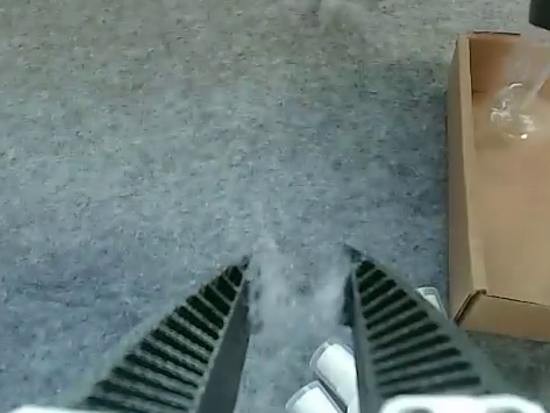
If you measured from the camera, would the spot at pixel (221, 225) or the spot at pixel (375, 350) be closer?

The spot at pixel (375, 350).

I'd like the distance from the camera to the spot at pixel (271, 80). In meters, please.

0.321 meters.

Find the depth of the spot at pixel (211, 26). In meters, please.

0.350 meters.

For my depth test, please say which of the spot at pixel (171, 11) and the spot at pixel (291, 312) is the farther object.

The spot at pixel (171, 11).

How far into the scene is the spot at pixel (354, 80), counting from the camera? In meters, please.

0.319 meters.

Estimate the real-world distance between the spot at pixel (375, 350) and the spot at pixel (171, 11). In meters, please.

0.320 meters.

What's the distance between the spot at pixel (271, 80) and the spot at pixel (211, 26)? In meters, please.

0.066 meters.

